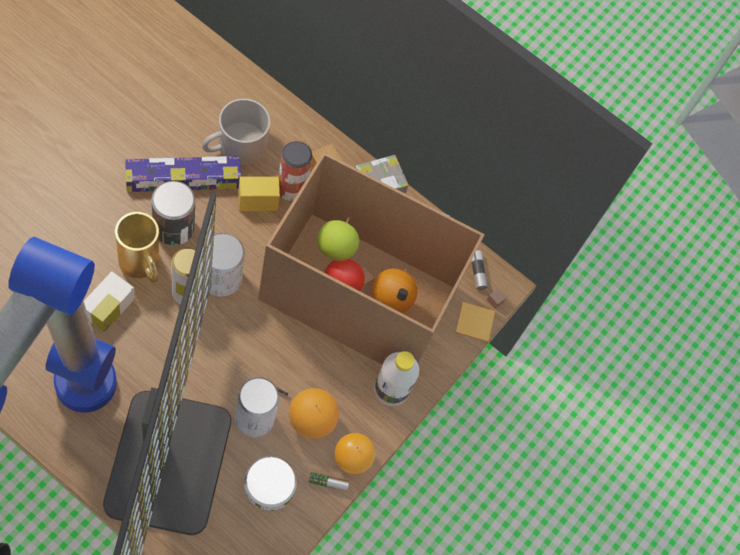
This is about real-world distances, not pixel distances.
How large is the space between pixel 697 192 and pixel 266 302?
1.542 m

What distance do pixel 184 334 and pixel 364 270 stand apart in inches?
19.78

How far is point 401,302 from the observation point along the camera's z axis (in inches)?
83.34

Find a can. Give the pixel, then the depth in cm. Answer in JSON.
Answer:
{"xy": [257, 407], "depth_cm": 197.3}

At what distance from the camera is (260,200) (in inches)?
87.18

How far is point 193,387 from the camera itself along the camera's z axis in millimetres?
2099

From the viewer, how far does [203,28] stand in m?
2.395

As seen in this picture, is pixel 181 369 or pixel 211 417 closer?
pixel 181 369

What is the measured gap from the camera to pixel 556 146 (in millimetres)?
2262

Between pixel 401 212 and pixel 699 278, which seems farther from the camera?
pixel 699 278

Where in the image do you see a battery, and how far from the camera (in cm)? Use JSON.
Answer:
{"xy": [479, 271], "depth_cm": 224.1}

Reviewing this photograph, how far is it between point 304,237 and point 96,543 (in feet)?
3.022

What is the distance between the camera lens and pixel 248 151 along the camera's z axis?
88.29 inches

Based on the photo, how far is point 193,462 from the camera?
6.680 feet

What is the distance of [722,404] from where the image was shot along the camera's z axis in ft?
9.955

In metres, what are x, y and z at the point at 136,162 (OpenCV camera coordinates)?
(-0.415, -0.205, 2.212)

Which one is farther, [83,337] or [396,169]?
[396,169]

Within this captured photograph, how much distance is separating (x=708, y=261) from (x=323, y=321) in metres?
1.433

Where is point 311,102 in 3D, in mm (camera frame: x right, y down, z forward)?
(-131, -386, 2752)
